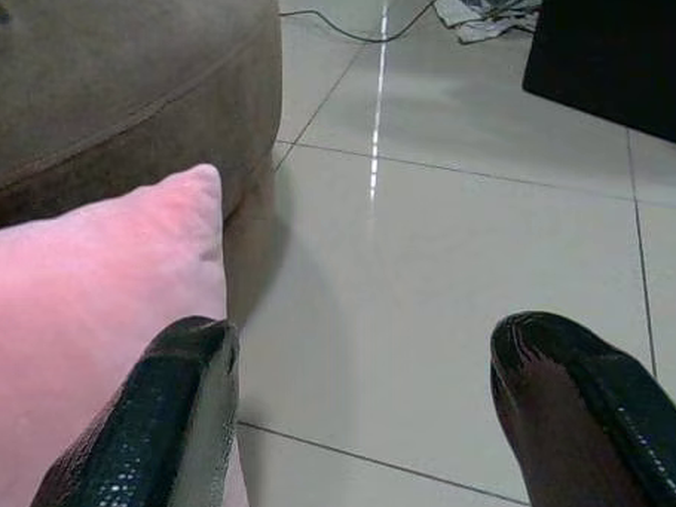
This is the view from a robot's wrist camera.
Q1. Which one is closer to the lens, pixel column 437, row 158 or pixel column 28, row 235, in this image?
A1. pixel column 28, row 235

Q2. Could you estimate how far pixel column 138, row 118 is from the camera (millimetres)? Digits only.
A2. 432

Q3. Pixel column 363, row 253 or pixel column 101, row 198: which one is farther away from the camera?
A3. pixel column 363, row 253

Q4. Estimate how far from the lens pixel column 413, row 366 is. Measure in millimetres. Digits only.
A4. 684

Q5. How far is pixel column 434, row 284 from where the picture was taken (millimetres)? Digits only.
A5. 790

